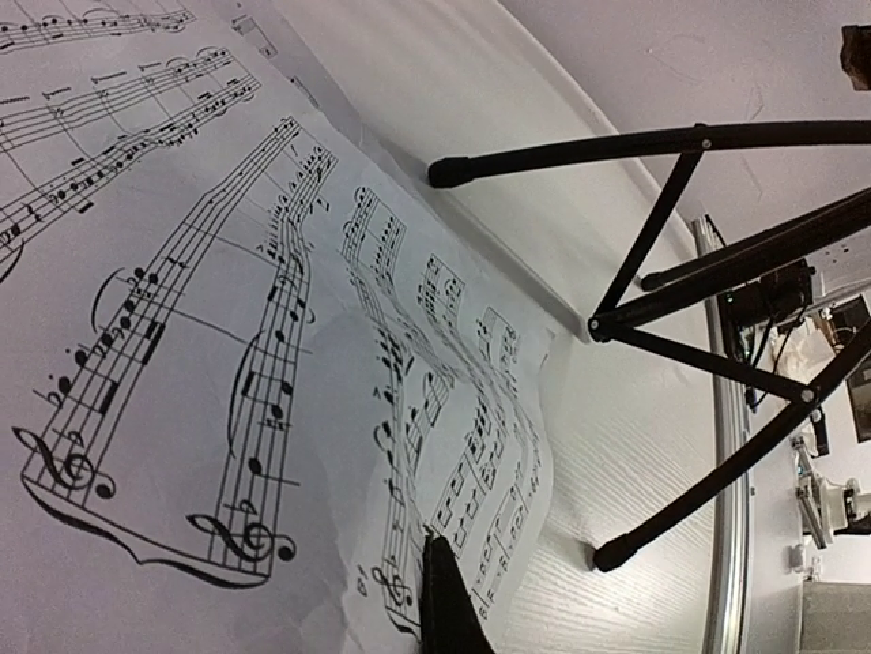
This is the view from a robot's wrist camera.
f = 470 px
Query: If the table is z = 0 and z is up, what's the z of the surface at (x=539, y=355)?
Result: 0.000 meters
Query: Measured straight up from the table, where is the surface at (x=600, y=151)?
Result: 0.096 meters
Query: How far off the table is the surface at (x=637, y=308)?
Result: 0.050 meters
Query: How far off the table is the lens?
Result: 0.172 meters
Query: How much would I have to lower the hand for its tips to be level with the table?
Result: 0.086 meters
